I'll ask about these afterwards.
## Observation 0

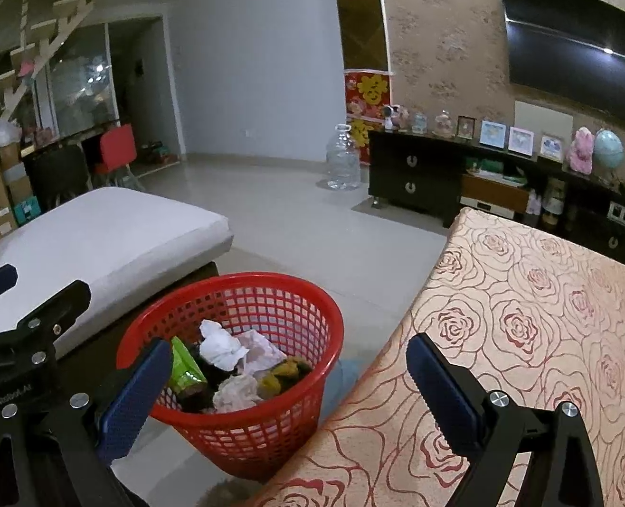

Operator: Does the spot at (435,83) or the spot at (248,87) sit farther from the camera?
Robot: Looks like the spot at (248,87).
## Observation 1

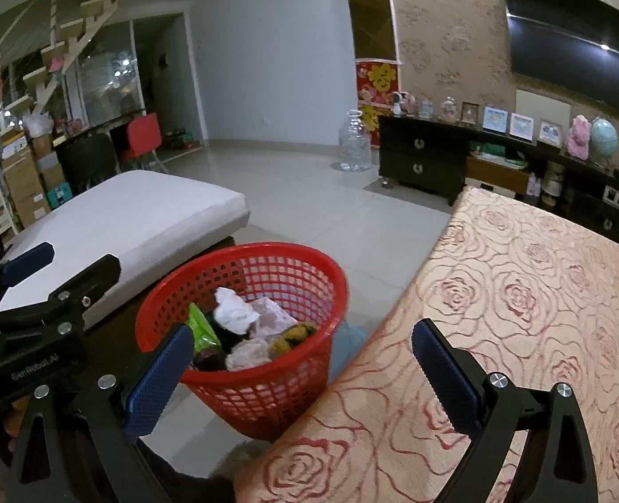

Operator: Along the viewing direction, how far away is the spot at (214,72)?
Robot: The camera is 2.65 metres from the spot at (214,72).
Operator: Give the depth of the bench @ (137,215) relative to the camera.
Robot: 0.53 metres.
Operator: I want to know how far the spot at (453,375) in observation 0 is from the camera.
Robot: Somewhere near 0.08 metres.
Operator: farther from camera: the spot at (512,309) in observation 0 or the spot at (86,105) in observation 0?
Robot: That would be the spot at (86,105) in observation 0.
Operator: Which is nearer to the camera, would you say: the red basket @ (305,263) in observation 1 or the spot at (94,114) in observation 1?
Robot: The red basket @ (305,263) in observation 1 is nearer.
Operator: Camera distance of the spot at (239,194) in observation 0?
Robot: About 2.02 metres.
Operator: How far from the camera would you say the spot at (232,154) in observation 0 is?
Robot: It's 2.88 metres away.
